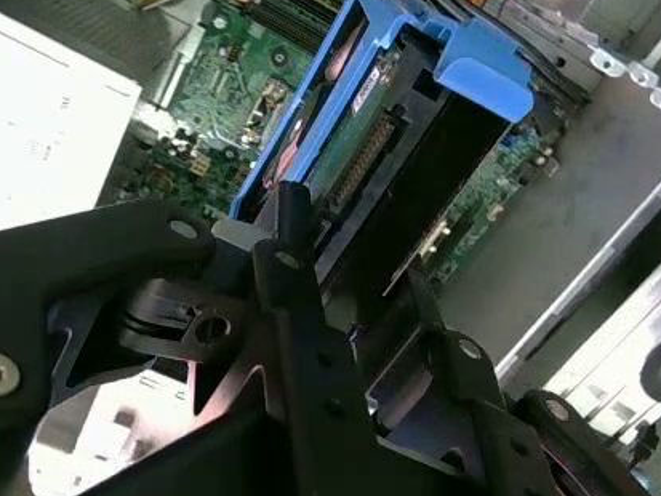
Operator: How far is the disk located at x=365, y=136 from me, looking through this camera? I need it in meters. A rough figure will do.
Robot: ~0.14 m
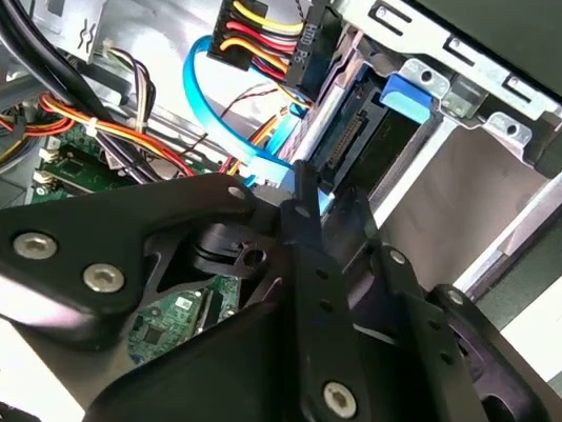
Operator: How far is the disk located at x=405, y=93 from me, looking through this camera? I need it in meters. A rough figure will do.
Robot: ~0.13 m
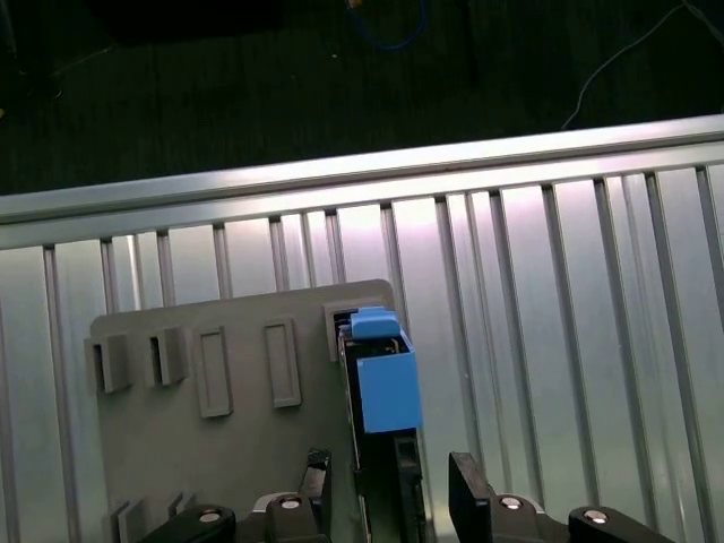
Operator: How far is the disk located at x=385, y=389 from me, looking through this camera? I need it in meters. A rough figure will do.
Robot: ~0.16 m
